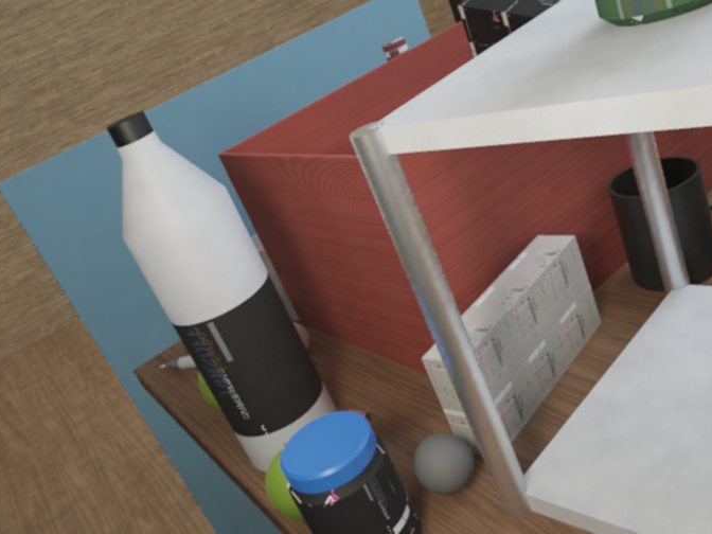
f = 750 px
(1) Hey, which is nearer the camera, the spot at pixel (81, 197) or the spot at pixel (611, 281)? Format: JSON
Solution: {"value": "spot at pixel (611, 281)"}
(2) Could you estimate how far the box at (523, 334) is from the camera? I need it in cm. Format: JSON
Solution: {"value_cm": 56.4}
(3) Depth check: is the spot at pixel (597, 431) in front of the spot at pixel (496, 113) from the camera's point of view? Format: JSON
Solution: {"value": false}
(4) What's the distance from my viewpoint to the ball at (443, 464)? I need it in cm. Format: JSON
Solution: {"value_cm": 51.3}
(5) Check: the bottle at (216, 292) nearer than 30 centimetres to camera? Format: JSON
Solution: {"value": false}
